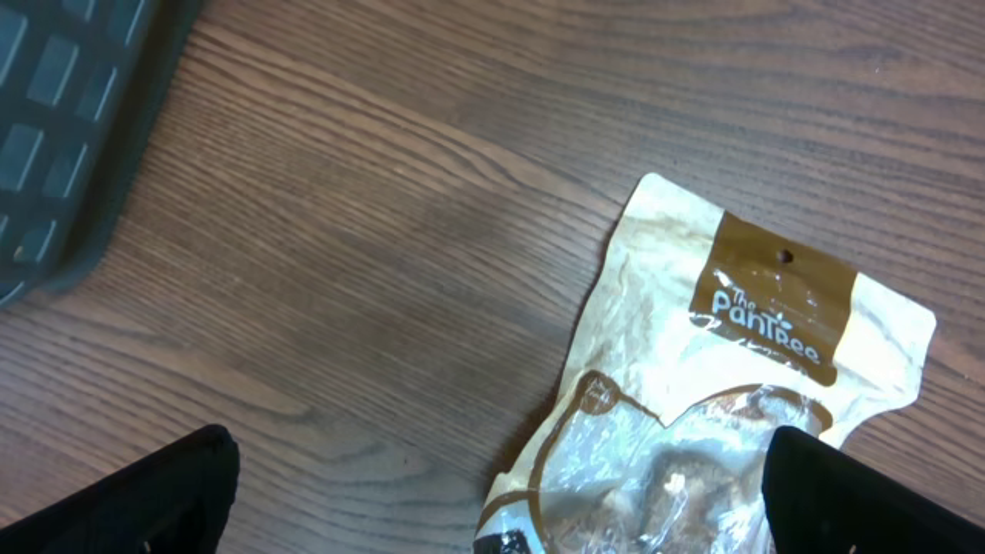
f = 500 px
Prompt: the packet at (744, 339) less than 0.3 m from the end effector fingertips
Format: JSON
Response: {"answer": true}

